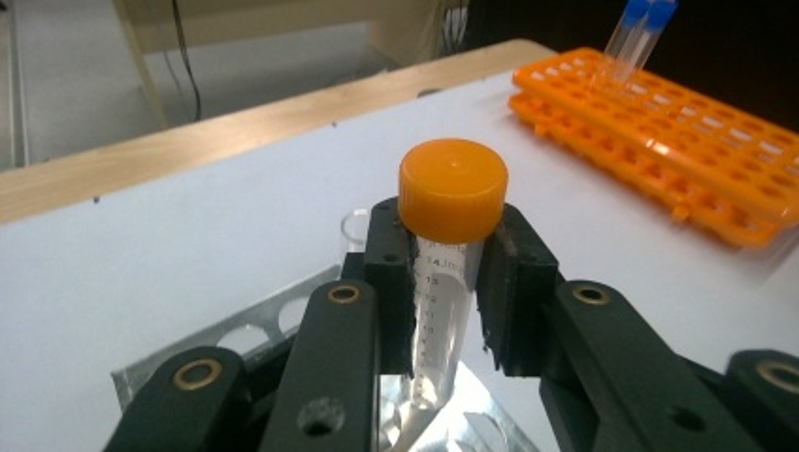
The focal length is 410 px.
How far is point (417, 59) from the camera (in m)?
1.884
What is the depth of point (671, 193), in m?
0.312
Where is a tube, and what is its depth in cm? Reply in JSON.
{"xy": [451, 283], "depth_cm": 9.8}
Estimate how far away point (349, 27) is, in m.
2.385
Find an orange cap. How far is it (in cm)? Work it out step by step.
Position in the image: (453, 191)
Edges: (401, 188), (506, 194)
Size in pixels = √((506 − 401)² + (194 − 188)²) = 105 px
True size ≈ 2.3 cm
Depth = focal length × true size ÷ size in pixels = 410 × 2.3 ÷ 105 = 9.0 cm
